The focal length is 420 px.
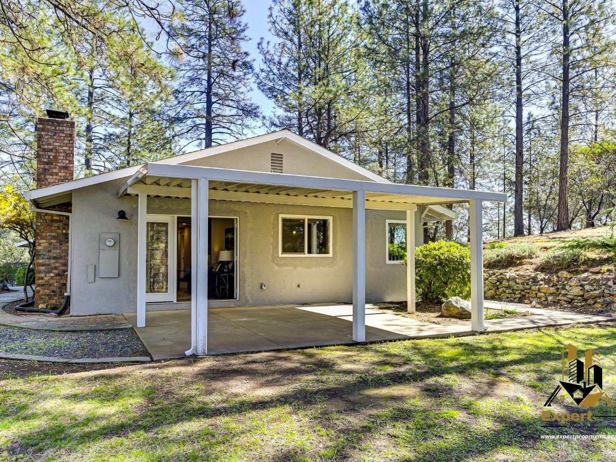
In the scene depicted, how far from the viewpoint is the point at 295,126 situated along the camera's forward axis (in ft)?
52.9

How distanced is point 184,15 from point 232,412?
527 centimetres

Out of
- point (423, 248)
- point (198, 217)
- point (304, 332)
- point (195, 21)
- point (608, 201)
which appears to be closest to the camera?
point (198, 217)

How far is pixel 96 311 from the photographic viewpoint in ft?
26.6

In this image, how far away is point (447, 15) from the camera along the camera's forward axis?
13.9m

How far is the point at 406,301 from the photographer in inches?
426

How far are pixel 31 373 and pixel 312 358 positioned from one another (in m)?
3.07

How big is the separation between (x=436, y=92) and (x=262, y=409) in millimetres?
14665

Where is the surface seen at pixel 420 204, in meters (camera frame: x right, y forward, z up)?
(2.31, 8.72, 0.54)

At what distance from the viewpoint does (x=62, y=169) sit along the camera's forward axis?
8383mm

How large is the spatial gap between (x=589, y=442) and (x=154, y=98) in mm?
7218

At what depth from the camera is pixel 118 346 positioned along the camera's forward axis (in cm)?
572

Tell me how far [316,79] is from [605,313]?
11.2 metres

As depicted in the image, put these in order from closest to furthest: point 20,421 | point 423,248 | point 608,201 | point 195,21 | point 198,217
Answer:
point 20,421 < point 198,217 < point 423,248 < point 195,21 < point 608,201

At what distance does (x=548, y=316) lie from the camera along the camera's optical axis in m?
8.37

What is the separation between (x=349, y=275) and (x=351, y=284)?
10.9 inches

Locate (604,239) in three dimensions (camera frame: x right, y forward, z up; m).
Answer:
(6.74, 9.72, -0.19)

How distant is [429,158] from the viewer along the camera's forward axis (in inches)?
571

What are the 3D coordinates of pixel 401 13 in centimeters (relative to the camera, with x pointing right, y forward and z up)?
(314, 1422, 729)

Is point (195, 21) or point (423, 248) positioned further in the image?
point (195, 21)

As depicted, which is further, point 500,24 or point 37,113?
point 500,24

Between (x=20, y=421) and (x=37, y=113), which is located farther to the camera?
(x=37, y=113)

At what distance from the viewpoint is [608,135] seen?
506 inches
